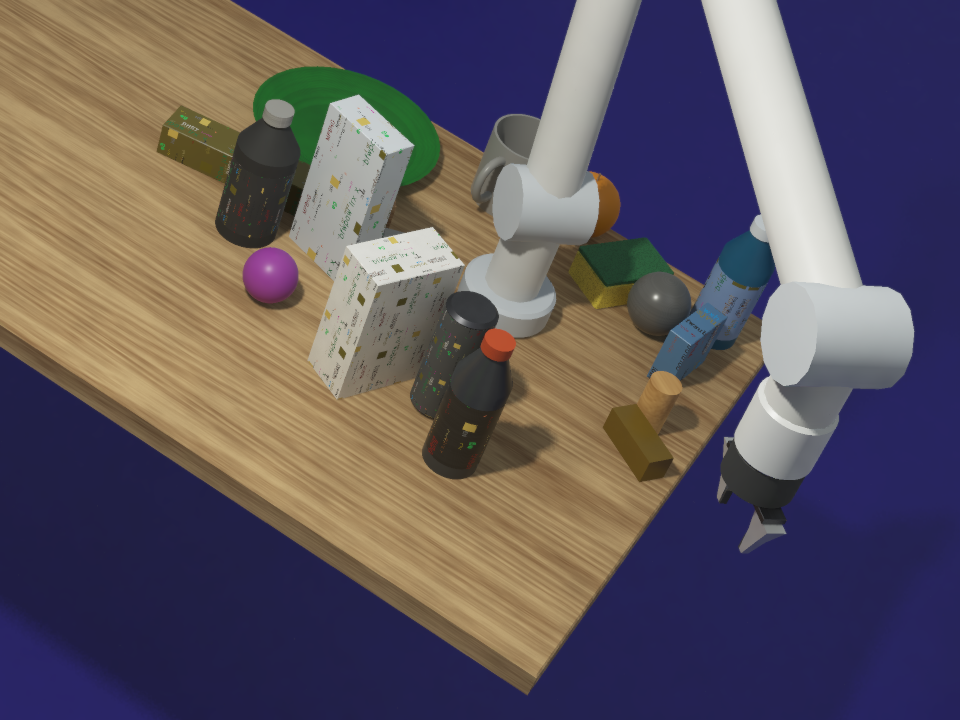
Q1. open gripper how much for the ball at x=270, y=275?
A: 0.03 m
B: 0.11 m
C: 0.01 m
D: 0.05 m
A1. D: 0.05 m

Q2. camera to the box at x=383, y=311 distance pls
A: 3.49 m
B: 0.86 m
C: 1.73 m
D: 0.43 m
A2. C: 1.73 m

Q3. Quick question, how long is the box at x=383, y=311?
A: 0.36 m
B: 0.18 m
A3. B: 0.18 m

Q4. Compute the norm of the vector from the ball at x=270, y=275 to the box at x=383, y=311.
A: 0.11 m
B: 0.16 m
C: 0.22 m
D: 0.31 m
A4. B: 0.16 m

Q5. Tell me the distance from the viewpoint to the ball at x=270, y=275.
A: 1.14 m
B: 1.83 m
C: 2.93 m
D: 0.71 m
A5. B: 1.83 m

